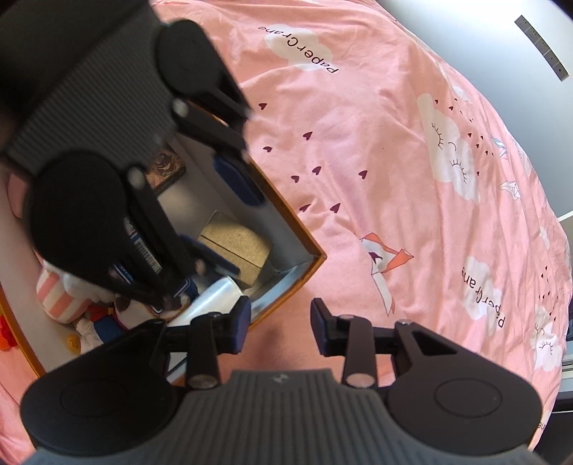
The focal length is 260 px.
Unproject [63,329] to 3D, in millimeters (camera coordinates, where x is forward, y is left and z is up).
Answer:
(162, 185, -75)

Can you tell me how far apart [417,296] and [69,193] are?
356mm

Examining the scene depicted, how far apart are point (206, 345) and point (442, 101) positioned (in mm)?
620

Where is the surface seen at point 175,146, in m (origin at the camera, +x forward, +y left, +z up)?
(0.257, 0.113, 0.100)

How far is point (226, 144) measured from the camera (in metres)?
0.141

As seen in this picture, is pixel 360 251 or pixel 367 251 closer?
pixel 360 251

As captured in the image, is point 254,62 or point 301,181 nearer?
point 301,181

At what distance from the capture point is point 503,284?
384 millimetres

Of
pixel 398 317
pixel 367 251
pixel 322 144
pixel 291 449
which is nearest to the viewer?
pixel 291 449

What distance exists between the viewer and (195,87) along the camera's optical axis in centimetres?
11.7

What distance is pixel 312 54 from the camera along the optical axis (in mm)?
384

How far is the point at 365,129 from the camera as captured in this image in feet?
1.090

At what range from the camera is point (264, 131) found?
1.039 feet

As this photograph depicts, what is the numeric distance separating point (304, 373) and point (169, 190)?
0.250 m

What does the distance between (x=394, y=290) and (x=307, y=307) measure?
13.5cm

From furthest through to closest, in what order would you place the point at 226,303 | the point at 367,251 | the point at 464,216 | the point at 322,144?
the point at 464,216 > the point at 322,144 > the point at 367,251 > the point at 226,303

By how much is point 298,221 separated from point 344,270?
0.327ft

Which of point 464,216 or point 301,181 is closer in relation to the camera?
point 301,181

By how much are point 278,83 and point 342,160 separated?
0.153 meters

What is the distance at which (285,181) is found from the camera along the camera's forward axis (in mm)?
290

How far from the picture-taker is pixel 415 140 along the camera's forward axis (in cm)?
37.7

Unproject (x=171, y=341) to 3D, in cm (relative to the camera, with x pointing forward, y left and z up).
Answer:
(8.4, 3.8, -3.5)

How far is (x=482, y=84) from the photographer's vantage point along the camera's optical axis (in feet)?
3.412
